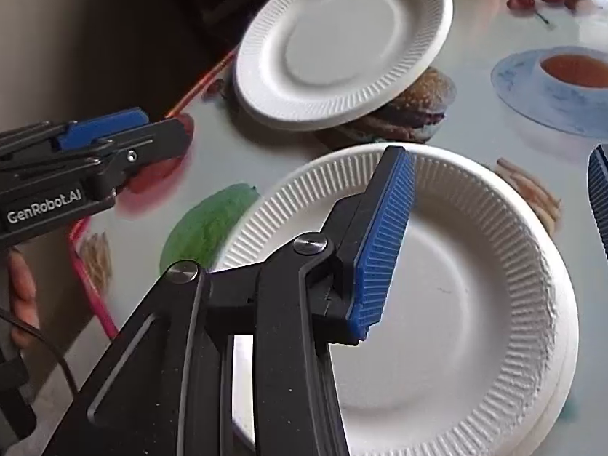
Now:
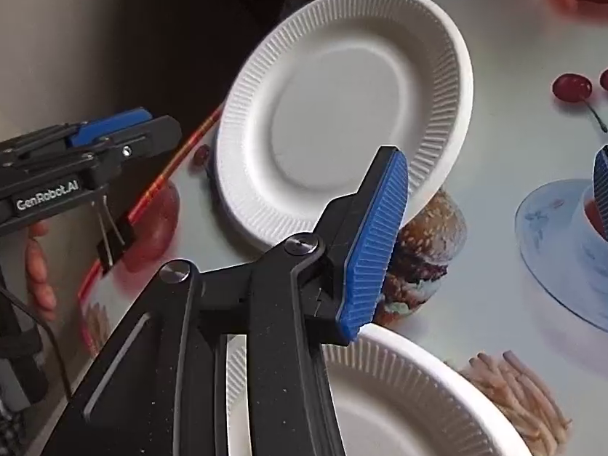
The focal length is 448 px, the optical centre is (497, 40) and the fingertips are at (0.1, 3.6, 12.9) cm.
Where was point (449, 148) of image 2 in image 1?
[435, 42]
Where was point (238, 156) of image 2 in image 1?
[255, 72]
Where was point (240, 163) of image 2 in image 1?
[257, 76]
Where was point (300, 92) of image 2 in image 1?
[310, 26]
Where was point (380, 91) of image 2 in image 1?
[379, 19]
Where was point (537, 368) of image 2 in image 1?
[524, 165]
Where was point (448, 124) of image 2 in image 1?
[433, 30]
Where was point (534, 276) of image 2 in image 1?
[511, 107]
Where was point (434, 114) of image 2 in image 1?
[423, 27]
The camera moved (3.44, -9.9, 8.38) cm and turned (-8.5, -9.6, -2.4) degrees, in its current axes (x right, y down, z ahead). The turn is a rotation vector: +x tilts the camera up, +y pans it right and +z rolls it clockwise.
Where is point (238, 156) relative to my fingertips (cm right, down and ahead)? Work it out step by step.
Same point in image 1: (255, 72)
Lens distortion: too large to triangulate
Depth by eye ≈ 23.8 cm
Right of the camera ≈ -16.1 cm
Down from the camera ≈ 7.2 cm
From the fingertips = (right, down, depth) - fingertips = (-16.1, 7.2, 23.8) - (0.1, 3.6, 12.9) = (-16.2, 3.6, 10.9) cm
If I closed now, would that point be between the fingertips? no
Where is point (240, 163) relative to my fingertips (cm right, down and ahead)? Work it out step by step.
Same point in image 1: (257, 76)
Lens distortion: too large to triangulate
Depth by eye ≈ 23.4 cm
Right of the camera ≈ -15.7 cm
Down from the camera ≈ 7.5 cm
From the fingertips = (right, down, depth) - fingertips = (-15.7, 7.5, 23.4) - (0.1, 3.6, 12.9) = (-15.8, 3.9, 10.5) cm
If I closed now, would that point be between the fingertips? no
